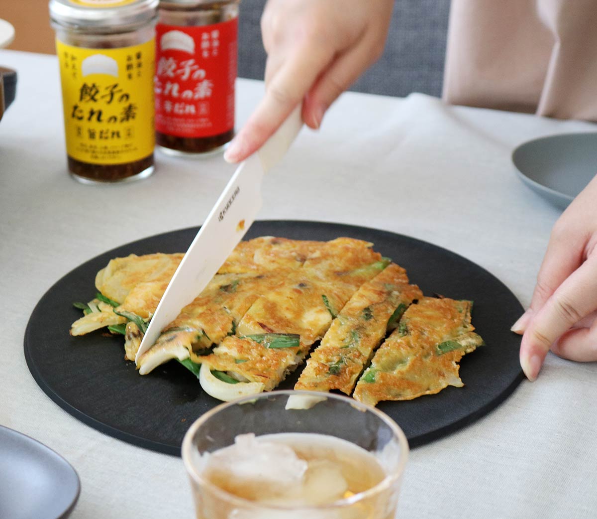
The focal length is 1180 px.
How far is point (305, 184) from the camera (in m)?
0.88
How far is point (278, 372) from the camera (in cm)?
62.2
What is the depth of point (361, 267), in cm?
72.3
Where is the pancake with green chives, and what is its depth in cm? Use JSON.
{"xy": [420, 352], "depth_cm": 63.9}
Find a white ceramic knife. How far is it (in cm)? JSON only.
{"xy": [221, 229], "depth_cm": 65.3}
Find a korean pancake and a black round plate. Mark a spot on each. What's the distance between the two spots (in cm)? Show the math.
Korean pancake: pixel (291, 318), depth ≈ 66.0 cm
Black round plate: pixel (178, 389), depth ≈ 61.7 cm
Offset in the image plane ≈ 6.9 cm
Depth offset = 66.0 - 61.7 = 4.3 cm
Straight-line distance = √(offset in the image plane² + depth offset²) = √(6.9² + 4.3²) = 8.1 cm
